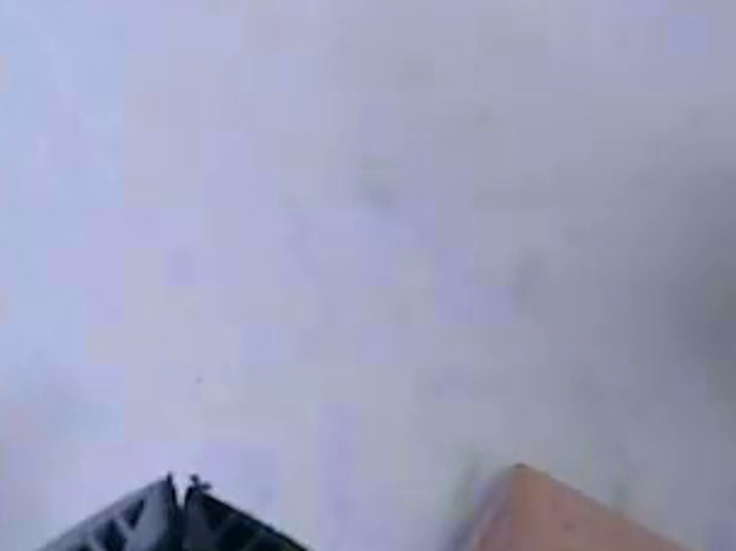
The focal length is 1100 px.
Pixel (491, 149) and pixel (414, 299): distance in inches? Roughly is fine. 1 inch or so.
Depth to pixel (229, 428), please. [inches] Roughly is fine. 6 inches or so.
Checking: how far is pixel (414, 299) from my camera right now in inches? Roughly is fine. 7 inches or so.
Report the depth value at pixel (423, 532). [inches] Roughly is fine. Pixel (423, 532) sits about 6 inches away.
